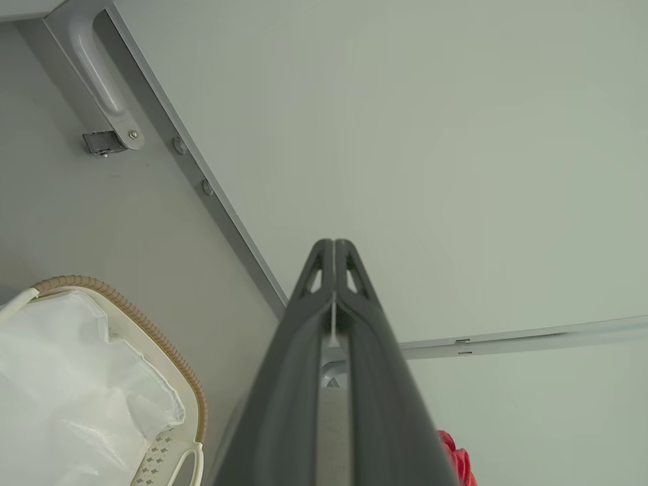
Quick one: depth of pixel 102,393, in mm? A rough figure will do. Reply in plain English.
Answer:
The depth is 430 millimetres.
Camera-to-pixel 387,113 range, in mm? A rough figure will do. Reply in plain English.
Answer:
Estimated at 551 millimetres.
Does pixel 420,104 appear deeper in the image than pixel 339,203? (yes/no)
Answer:
No
Depth to pixel 546,135, please. Give it in mm. A rough figure will do. Reply in plain English.
Answer:
The camera is 513 millimetres from pixel 546,135.
is pixel 640,77 behind pixel 303,178 depth-wise
(yes/no)
Answer:
No
How much distance lies between pixel 420,104 and pixel 640,77, point to point, in mm? A rough figure will do. Reply in plain English.
Answer:
Around 301 millimetres.
